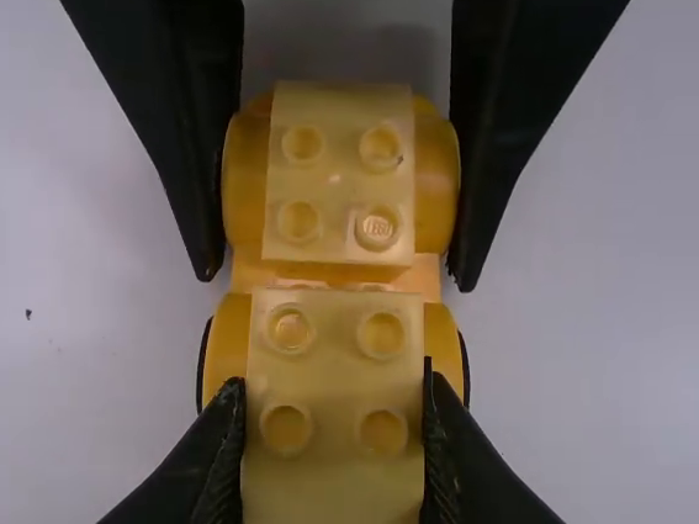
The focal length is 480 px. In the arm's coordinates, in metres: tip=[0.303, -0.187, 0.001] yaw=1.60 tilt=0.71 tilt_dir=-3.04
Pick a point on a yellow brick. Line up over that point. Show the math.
Yellow brick: at (335, 424)
Where the gripper would land: (326, 393)
Error right in the image ≈ 0.005 m
Error up in the image ≈ 0.000 m
Image right, in the arm's axes = (cos(yaw), sin(yaw)) = (cos(1.60), sin(1.60)) = (-0.029, 1.000)
Image up, in the arm's axes = (-sin(yaw), cos(yaw)) = (-1.000, -0.029)
Move = error right * image right + error up * image up = 0.005 * (-0.029, 1.000) + 0.000 * (-1.000, -0.029) = (0.000, 0.005) m
Goal = tip + move = (0.303, -0.187) + (0.000, 0.005) = (0.303, -0.182) m
Length of the move = sqrt(0.000^2 + 0.005^2) = 0.005 m
Lined up already (within 0.02 m)? 0.005 < 0.02, so yes
